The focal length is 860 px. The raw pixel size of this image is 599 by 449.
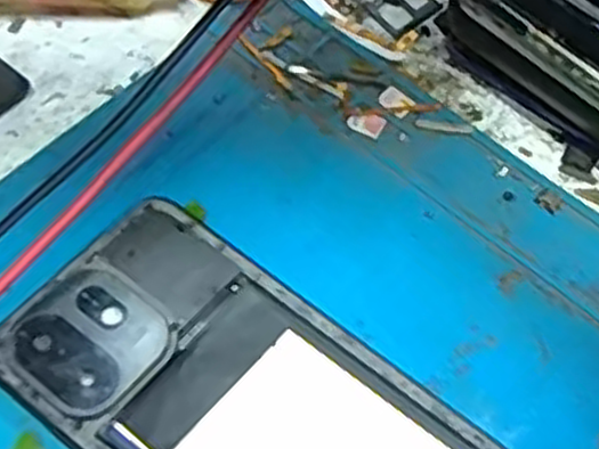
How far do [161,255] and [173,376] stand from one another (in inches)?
1.67

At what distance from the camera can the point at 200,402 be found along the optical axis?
0.258 m

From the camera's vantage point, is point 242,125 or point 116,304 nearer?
point 116,304

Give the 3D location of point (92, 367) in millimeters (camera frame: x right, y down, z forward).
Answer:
(-60, 43, 267)

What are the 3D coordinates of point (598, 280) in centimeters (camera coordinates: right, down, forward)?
(9.9, 1.9, 27.5)

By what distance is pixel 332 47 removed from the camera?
1.095 ft

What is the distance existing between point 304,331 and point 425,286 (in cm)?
4.3

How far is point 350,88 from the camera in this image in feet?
1.052

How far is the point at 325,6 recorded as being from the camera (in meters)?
0.344

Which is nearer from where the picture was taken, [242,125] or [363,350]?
[363,350]

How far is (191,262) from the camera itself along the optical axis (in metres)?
0.284

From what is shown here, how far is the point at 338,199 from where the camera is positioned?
0.988ft

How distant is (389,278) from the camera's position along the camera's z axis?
0.930ft

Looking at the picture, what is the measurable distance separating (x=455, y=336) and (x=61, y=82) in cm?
17.5

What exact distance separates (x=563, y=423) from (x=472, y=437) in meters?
0.029

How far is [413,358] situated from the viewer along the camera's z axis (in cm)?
26.8

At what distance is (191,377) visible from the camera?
26.3cm

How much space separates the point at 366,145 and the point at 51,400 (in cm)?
13.3

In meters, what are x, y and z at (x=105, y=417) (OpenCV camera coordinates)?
(-0.055, 0.056, 0.260)

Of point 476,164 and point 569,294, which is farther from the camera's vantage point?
point 476,164

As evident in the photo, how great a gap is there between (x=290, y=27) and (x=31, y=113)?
9.9 cm
